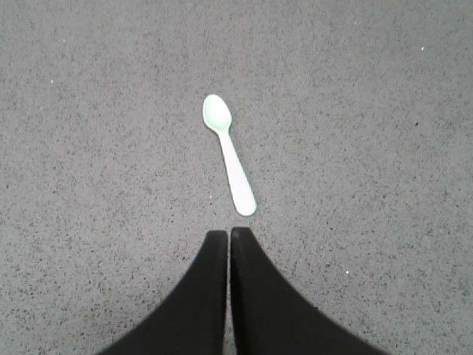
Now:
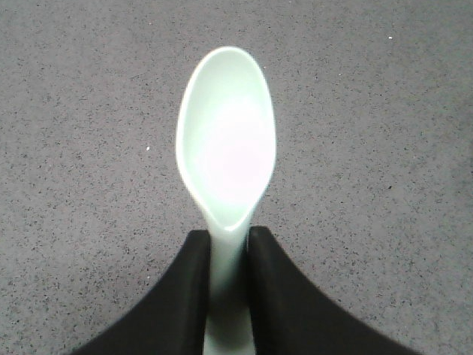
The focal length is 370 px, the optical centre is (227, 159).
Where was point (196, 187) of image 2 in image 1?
moved
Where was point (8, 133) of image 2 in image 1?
[24, 89]
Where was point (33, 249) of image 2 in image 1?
[54, 193]
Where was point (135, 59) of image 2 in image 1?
[146, 18]
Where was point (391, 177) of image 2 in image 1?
[416, 114]
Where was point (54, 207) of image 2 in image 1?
[73, 154]
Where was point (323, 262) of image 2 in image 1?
[352, 196]
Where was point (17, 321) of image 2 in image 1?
[41, 261]
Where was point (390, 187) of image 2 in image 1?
[415, 124]
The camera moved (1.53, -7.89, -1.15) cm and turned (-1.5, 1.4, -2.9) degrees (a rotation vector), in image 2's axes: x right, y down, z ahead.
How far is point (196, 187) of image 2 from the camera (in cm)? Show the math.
Same point in image 1: it moved, so can't triangulate
Depth by eye ≈ 11.7 cm
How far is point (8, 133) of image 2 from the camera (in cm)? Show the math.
Same point in image 1: (24, 89)
Lens distortion: small
Corrected for the turn = (24, 89) rotated by (1.5, -1.4, 2.9) degrees = (15, 67)
Disparity in y = 67 − 133 = -66 px
Pixels from centre = 67 − 159 = -92 px
Depth = (focal length × move down − pixels from centre × move ahead) ÷ disparity = (370 × (-7.89) − (-92) × (-1.15)) ÷ (-66) = (-2919.3 − 105.8) ÷ (-66) = -3025.1 ÷ (-66) = 45.8 cm
